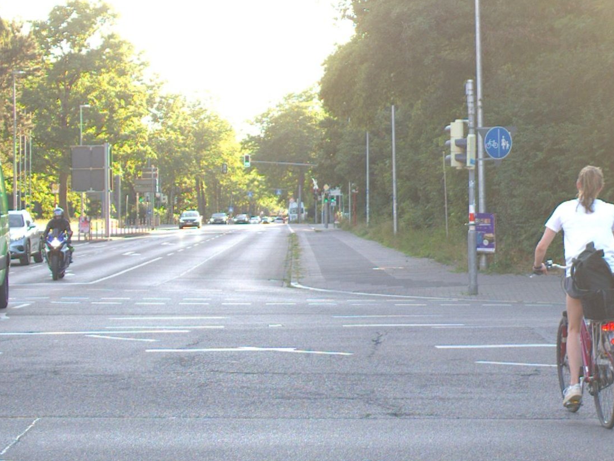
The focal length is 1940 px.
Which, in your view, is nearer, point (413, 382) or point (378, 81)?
point (413, 382)

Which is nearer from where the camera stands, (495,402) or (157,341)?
(495,402)

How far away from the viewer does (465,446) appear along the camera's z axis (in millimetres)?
12265

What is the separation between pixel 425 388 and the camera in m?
16.2

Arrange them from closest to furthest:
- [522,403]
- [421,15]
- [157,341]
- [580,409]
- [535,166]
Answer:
1. [580,409]
2. [522,403]
3. [157,341]
4. [535,166]
5. [421,15]

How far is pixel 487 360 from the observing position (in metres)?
18.7

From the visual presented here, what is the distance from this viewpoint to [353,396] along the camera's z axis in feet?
51.0

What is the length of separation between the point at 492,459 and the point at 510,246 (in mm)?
31934

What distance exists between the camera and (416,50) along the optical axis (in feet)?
154

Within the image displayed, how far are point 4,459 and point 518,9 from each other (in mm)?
36441

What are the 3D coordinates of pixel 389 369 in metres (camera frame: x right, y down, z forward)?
(0.76, 1.26, 17.77)

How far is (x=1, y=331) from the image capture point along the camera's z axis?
23.7 meters

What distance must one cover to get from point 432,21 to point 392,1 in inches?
69.5

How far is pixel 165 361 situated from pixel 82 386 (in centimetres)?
243

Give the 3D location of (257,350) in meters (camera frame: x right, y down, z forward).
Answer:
(-0.51, 1.22, 19.96)

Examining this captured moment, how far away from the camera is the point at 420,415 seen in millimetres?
14318

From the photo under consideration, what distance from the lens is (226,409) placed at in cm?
1462

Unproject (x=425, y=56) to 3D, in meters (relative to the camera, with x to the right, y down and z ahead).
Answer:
(2.80, -4.09, 45.78)

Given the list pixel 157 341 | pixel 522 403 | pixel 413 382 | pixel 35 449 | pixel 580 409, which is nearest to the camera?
pixel 35 449

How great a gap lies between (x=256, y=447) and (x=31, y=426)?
6.52 ft

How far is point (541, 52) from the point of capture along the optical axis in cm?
5036

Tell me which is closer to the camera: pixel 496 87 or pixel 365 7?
pixel 496 87

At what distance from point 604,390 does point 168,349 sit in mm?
7531
